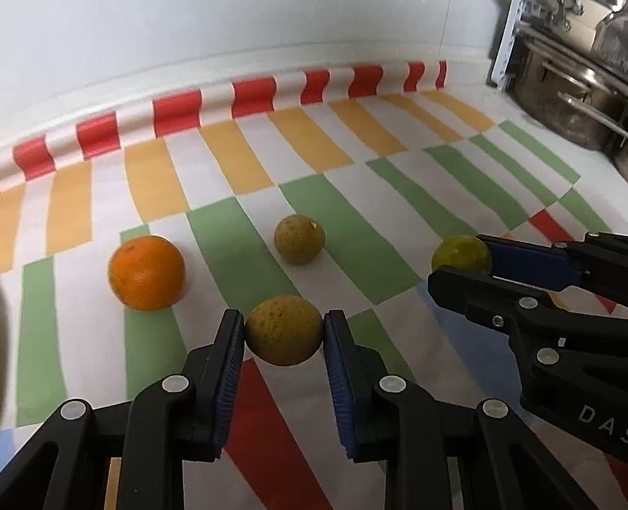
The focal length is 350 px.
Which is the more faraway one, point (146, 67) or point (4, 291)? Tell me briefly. Between point (4, 291) and point (146, 67), the one that lies farther from the camera is point (146, 67).
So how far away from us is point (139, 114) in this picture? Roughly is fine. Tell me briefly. The range from the camera to point (139, 114) is 10 inches.
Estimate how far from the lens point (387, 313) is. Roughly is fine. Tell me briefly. In this image, the depth of point (387, 313) is roughly 7 inches.
